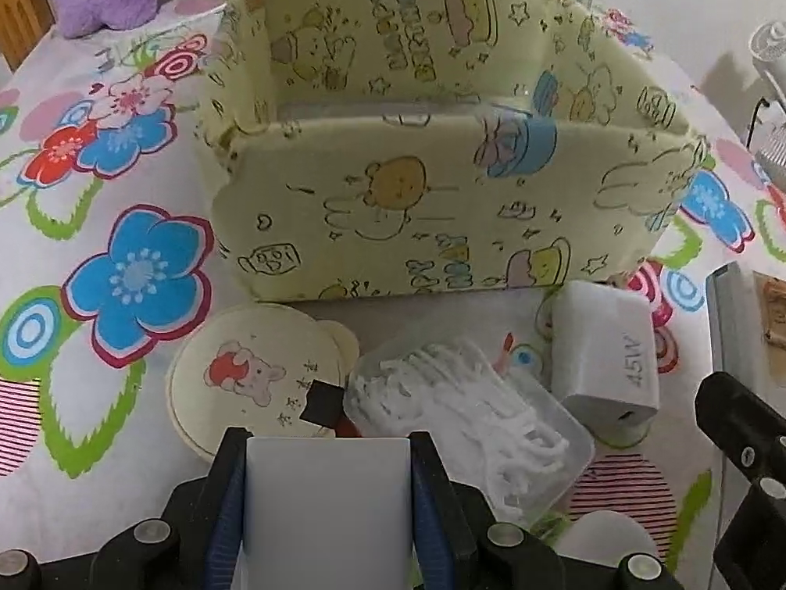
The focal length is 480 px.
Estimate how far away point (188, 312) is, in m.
0.22
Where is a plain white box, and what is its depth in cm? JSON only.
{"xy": [327, 534], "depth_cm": 9.6}
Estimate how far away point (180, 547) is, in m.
0.07
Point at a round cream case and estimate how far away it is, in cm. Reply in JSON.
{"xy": [254, 380], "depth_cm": 19.0}
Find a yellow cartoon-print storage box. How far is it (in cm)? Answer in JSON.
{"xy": [444, 208], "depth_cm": 15.8}
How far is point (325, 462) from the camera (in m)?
0.10
